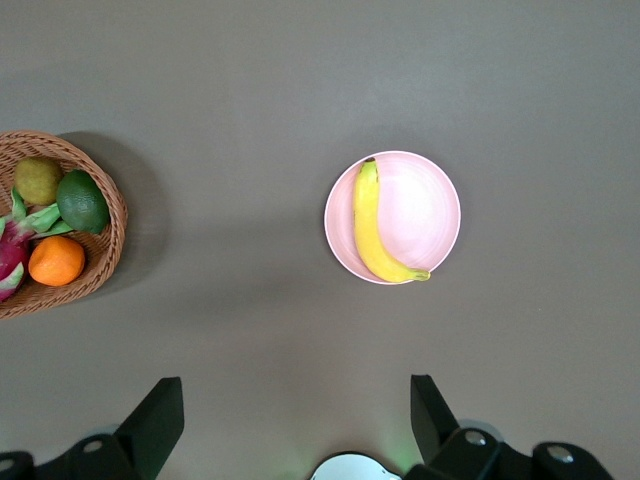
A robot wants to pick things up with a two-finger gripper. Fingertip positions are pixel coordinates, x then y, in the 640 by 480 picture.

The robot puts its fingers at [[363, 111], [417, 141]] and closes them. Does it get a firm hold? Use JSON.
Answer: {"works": false, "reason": "misses"}

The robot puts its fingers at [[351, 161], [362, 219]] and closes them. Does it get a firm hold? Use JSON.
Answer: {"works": false, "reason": "finger_hits_object"}

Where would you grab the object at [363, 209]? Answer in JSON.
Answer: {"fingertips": [[323, 237], [382, 229]]}

